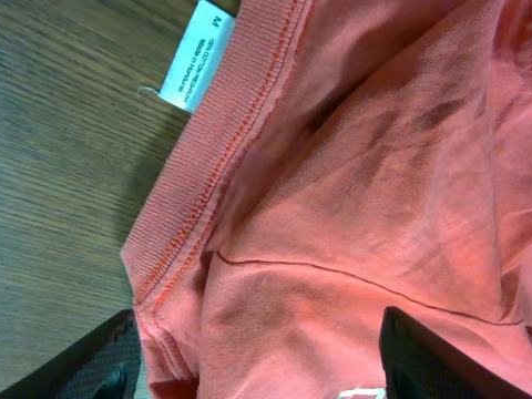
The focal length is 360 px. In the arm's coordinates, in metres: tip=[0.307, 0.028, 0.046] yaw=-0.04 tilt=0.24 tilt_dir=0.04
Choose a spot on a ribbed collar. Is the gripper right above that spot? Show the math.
Ribbed collar: pixel (206, 176)
Where the gripper would land: (230, 234)
Offset right in the image ≈ -0.008 m
Offset up in the image ≈ 0.023 m
Image right, in the arm's axes = (cos(yaw), sin(yaw)) = (cos(-0.04), sin(-0.04)) = (0.999, -0.040)
Image up, in the arm's axes = (-sin(yaw), cos(yaw)) = (0.040, 0.999)
Move = offset right × image right + offset up × image up = -0.008 × (0.999, -0.040) + 0.023 × (0.040, 0.999) = (-0.007, 0.023) m
Target = tip + move = (0.307, 0.028) + (-0.007, 0.023) = (0.300, 0.051) m
Distance to move = √((-0.007)² + 0.023²) = 0.024 m
Lined up (within 0.02 m)? 0.024 ≥ 0.02, so no
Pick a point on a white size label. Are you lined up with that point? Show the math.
White size label: pixel (197, 54)
Where the gripper would land: (230, 234)
Offset right in the image ≈ -0.008 m
Offset up in the image ≈ 0.065 m
Image right, in the arm's axes = (cos(yaw), sin(yaw)) = (cos(-0.04), sin(-0.04)) = (0.999, -0.040)
Image up, in the arm's axes = (-sin(yaw), cos(yaw)) = (0.040, 0.999)
Move = offset right × image right + offset up × image up = -0.008 × (0.999, -0.040) + 0.065 × (0.040, 0.999) = (-0.005, 0.065) m
Target = tip + move = (0.307, 0.028) + (-0.005, 0.065) = (0.302, 0.093) m
Distance to move = √((-0.005)² + 0.065²) = 0.065 m
Lined up (within 0.02 m)? 0.065 ≥ 0.02, so no
